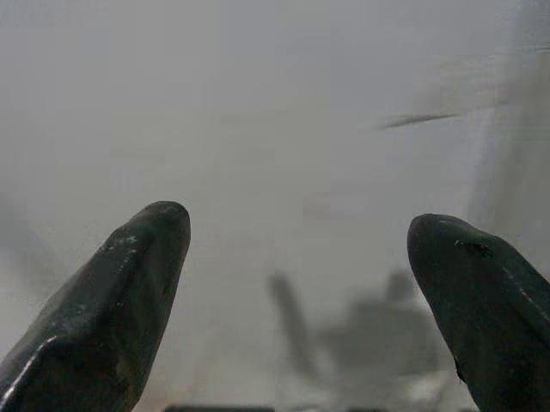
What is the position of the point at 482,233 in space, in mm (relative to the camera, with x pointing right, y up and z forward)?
(46, -6, 77)

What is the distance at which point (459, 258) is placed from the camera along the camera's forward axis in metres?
0.077

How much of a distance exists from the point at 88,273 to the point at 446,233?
7.8cm

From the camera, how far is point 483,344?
70 mm

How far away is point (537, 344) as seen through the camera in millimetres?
81

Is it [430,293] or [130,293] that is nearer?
[130,293]

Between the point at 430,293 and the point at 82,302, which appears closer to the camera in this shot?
the point at 82,302

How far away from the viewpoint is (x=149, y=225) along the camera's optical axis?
0.078 meters

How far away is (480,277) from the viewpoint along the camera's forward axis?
70 mm

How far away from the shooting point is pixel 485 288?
0.069m

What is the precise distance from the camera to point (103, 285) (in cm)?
6.2

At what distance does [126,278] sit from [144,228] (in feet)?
0.047

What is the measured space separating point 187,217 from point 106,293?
0.046m

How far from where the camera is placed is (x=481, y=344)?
0.071 m

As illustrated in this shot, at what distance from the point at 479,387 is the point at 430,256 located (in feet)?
0.099

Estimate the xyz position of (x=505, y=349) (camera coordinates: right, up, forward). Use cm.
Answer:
(4.2, -2.7, 6.4)

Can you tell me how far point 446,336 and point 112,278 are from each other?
0.251 feet

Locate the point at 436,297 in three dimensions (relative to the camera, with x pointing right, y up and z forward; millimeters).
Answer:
(40, -23, 87)

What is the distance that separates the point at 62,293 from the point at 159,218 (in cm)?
2.5

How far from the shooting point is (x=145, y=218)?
80 millimetres
